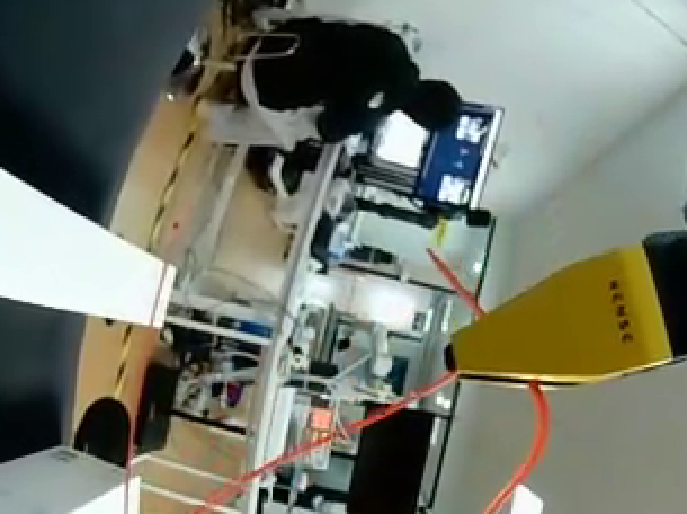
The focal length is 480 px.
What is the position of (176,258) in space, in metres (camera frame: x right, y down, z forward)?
(-0.880, -0.020, 2.395)

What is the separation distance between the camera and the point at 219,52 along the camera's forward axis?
2.143 meters

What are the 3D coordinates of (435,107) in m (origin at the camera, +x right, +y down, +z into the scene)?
(0.348, -0.621, 1.866)

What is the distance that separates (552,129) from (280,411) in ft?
10.401

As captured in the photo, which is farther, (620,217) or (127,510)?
(620,217)

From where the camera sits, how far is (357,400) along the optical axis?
2.954m

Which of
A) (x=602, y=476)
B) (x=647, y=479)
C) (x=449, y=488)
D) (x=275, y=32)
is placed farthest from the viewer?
(x=449, y=488)

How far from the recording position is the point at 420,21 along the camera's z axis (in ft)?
9.484

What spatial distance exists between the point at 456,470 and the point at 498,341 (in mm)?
6253

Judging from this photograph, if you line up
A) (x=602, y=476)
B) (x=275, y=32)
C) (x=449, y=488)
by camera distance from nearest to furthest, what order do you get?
(x=275, y=32)
(x=602, y=476)
(x=449, y=488)

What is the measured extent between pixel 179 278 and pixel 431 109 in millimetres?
1539

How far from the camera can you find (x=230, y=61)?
1.842 meters

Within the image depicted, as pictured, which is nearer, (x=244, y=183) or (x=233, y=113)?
(x=233, y=113)

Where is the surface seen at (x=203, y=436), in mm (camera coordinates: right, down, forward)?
(-1118, 1281, 3331)

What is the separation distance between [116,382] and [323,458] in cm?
104.3

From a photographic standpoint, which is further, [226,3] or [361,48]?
[226,3]

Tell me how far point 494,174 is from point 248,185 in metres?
2.798

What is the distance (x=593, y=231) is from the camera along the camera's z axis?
3512 mm

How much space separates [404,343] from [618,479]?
3.980 meters

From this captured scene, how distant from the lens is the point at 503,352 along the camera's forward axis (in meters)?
0.100

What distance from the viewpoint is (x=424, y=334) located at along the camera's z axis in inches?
236.47

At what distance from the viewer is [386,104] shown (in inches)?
68.73

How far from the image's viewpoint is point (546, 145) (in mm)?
3991
